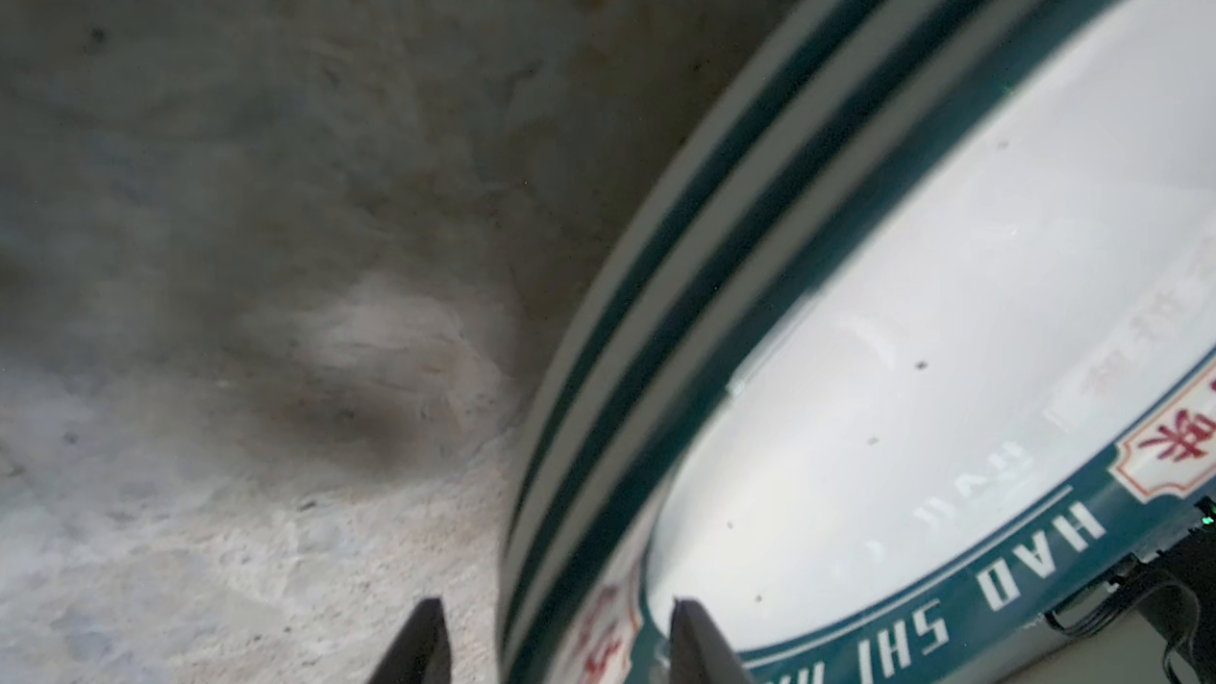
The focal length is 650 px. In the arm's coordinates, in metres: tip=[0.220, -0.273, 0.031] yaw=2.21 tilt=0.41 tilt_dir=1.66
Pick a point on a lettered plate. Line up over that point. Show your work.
Lettered plate: pixel (1016, 248)
Going straight down, the gripper lands at: (551, 634)
Gap right in the picture ~ 0.082 m
Gap up in the picture ~ 0.037 m
Picture right, in the arm's axes = (cos(yaw), sin(yaw)) = (cos(2.21), sin(2.21)) = (-0.597, 0.803)
Picture up, in the arm's axes = (-sin(yaw), cos(yaw)) = (-0.803, -0.597)
Move = gap right * picture right + gap up * picture up = 0.082 * (-0.597, 0.803) + 0.037 * (-0.803, -0.597) = (-0.079, 0.044) m
Goal = tip + move = (0.220, -0.273) + (-0.079, 0.044) = (0.141, -0.229) m
Distance to move = sqrt((-0.079)**2 + 0.044**2) = 0.090 m
Already lined up (within 0.02 m)? 0.090 >= 0.02, so no
